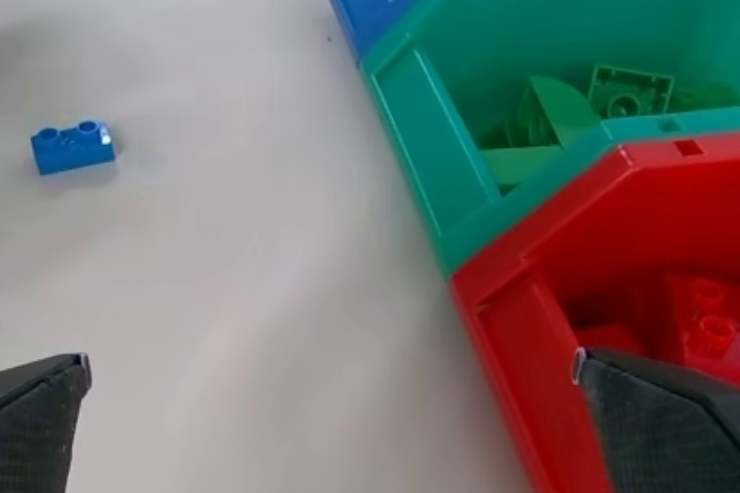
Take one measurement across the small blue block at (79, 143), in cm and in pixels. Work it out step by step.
Physical span ≈ 3.1 cm
Opposite edges: (35, 154), (111, 137)
Span in the image = √((111 - 35)² + (154 - 137)²) = 78 px
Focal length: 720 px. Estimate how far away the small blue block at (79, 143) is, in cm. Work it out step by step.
Depth = focal length × physical span / span in the image = 720 × 3.1 / 78 = 28.6 cm
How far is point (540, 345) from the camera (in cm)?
19.1
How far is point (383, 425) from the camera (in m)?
0.23
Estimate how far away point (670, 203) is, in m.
0.19
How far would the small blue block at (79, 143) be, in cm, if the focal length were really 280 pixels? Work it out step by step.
Depth = focal length × physical span / span in the image = 280 × 3.1 / 78 = 11.1 cm
